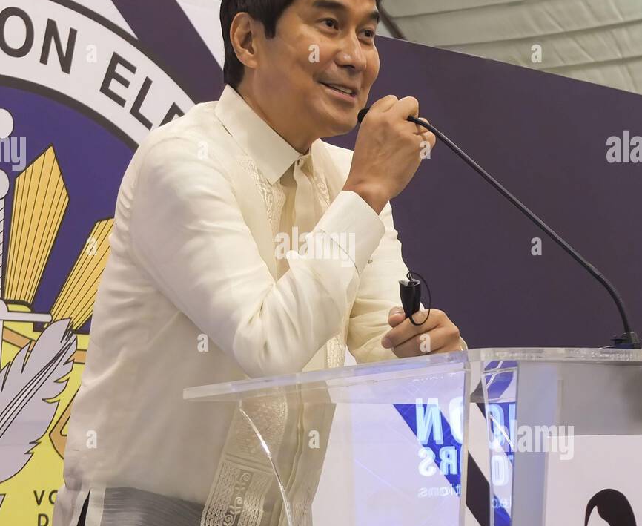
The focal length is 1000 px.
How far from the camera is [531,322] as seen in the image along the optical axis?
3478mm

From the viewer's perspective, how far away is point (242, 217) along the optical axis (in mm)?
1465

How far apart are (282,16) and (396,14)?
20.2ft

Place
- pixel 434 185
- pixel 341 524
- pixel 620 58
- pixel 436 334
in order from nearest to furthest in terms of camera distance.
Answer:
pixel 341 524 → pixel 436 334 → pixel 434 185 → pixel 620 58

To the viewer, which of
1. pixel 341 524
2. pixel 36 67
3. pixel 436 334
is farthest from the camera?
pixel 36 67

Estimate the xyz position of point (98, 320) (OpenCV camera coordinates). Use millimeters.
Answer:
(-348, 89, 1559)

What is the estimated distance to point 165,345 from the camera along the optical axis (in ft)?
4.92

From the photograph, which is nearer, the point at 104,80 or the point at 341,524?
the point at 341,524

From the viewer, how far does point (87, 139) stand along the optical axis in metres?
2.55

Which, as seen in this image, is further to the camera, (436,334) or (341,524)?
(436,334)

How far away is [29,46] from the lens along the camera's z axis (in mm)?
2467

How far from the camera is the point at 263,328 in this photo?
1350 mm

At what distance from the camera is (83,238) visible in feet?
8.30

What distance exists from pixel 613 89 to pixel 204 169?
2.63 meters

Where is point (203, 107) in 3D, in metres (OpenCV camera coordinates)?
(-0.20, -0.26, 1.70)

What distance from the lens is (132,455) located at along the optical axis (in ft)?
4.75

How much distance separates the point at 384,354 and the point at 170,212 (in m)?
0.48

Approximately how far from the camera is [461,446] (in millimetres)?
1026

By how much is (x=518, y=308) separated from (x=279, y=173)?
199 centimetres

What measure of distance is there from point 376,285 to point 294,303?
475mm

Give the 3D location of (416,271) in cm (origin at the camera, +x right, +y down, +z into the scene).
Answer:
(31, 3, 322)

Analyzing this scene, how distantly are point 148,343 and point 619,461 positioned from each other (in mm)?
731
